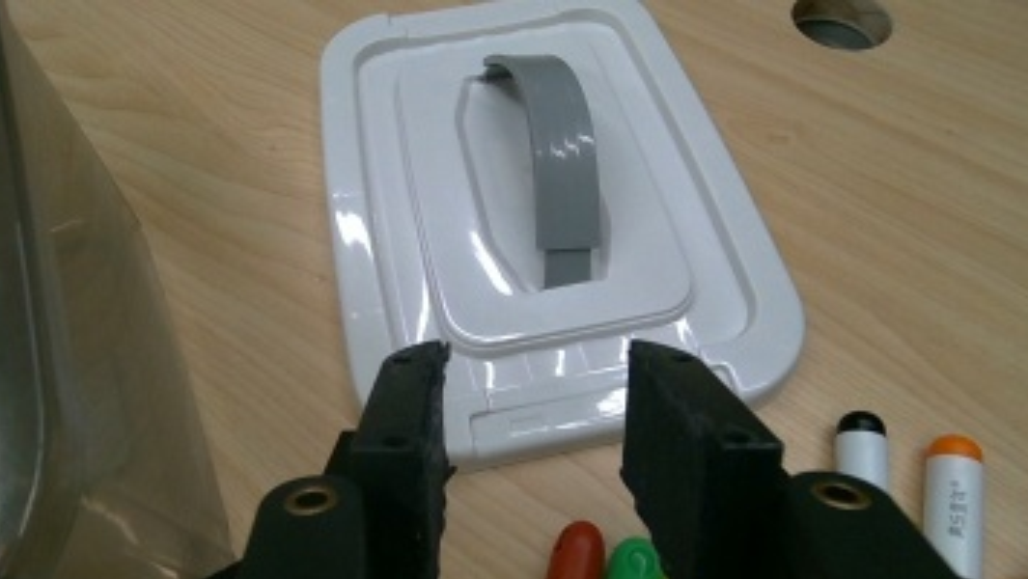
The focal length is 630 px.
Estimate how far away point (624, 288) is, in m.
0.238
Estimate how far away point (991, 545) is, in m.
0.200
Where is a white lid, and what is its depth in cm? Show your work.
Location: (427, 140)
Edge pixels: (338, 259), (739, 179)
Apparent size = √((739 − 338)² + (259 − 179)²) = 409 px
Actual size ≈ 16.8 cm
Distance = focal length × actual size / apparent size = 630 × 16.8 / 409 = 25.9 cm
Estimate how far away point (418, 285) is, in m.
0.244
